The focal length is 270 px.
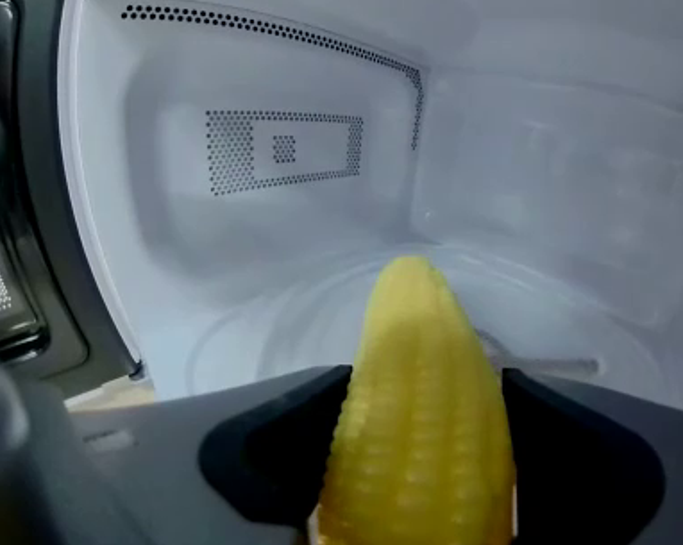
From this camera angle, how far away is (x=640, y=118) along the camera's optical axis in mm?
94

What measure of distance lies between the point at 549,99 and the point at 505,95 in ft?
0.132

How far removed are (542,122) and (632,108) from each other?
0.073 meters

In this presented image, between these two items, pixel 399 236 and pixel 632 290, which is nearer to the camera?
pixel 632 290

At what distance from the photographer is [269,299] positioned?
20.2cm

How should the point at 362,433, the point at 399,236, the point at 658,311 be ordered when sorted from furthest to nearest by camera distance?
the point at 399,236
the point at 658,311
the point at 362,433

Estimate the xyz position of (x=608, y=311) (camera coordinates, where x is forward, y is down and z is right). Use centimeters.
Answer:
(15.5, 4.1, 21.9)

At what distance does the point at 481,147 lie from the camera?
0.699ft

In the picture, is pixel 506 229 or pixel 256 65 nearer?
pixel 256 65

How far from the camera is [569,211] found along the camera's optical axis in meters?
0.169

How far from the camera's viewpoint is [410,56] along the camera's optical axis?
181mm

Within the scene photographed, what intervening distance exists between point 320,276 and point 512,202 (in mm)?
188

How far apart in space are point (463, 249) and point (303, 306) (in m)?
0.170

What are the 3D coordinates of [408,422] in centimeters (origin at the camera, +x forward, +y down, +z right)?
(7.0, 4.3, 1.7)

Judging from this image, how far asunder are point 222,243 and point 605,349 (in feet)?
0.909

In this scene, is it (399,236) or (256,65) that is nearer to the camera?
(256,65)

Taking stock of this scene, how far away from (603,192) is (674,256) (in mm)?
79

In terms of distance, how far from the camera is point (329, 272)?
23.2 cm

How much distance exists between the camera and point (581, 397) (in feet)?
0.161

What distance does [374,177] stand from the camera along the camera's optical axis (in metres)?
0.273

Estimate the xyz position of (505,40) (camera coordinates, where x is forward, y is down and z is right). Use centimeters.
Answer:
(12.9, -17.1, 10.7)

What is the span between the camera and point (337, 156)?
242 mm

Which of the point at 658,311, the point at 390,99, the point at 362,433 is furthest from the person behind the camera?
the point at 390,99
